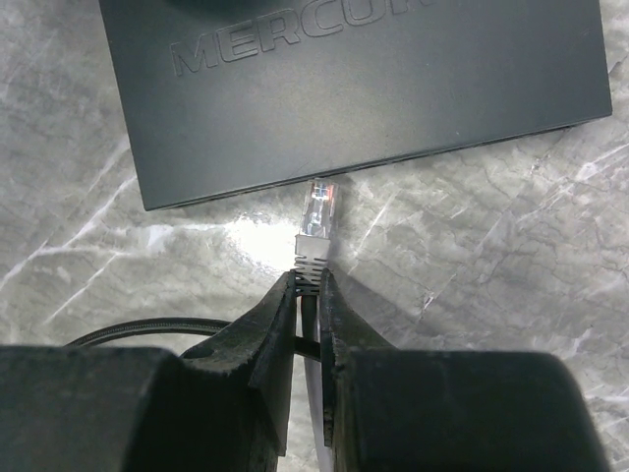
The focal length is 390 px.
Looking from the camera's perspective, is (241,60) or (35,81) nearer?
(241,60)

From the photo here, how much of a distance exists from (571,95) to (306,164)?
0.290ft

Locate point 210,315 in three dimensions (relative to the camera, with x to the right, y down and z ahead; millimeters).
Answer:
(-50, 37, 174)

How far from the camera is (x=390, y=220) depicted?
153 millimetres

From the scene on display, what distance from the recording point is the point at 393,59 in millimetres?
127

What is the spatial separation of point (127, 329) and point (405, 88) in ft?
0.529

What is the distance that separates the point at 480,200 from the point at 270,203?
0.271ft

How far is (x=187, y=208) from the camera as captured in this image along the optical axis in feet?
0.557

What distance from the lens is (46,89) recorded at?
0.177m

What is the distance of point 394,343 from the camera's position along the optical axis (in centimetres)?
15.9

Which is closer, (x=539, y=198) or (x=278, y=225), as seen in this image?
(x=539, y=198)

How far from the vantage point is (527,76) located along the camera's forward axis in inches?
4.80

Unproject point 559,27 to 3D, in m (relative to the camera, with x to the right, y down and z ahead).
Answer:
(0.074, -0.064, 0.118)

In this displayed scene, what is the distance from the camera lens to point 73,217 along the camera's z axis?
18.2 cm

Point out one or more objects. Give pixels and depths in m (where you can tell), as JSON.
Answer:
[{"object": "clear-tipped plug", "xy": [319, 214]}, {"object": "switch", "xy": [344, 79], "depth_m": 0.130}]

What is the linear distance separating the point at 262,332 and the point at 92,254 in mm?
136

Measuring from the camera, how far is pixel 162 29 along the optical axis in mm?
136
